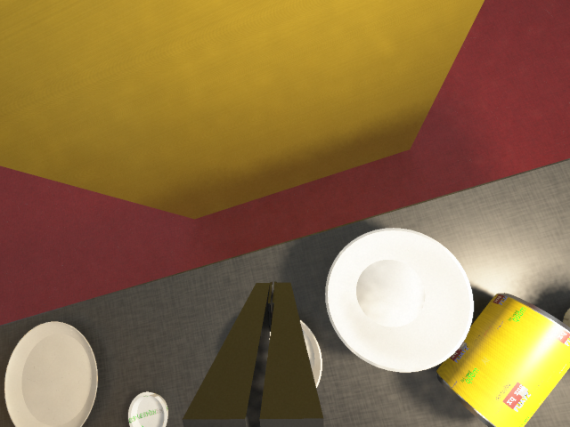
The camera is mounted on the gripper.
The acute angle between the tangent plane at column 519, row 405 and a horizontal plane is 18 deg.
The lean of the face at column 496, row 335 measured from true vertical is 41 deg.
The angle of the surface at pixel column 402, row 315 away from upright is 90 deg.
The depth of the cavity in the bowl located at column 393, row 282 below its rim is 1.9 inches.
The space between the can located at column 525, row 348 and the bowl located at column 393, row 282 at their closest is 0.4 inches.
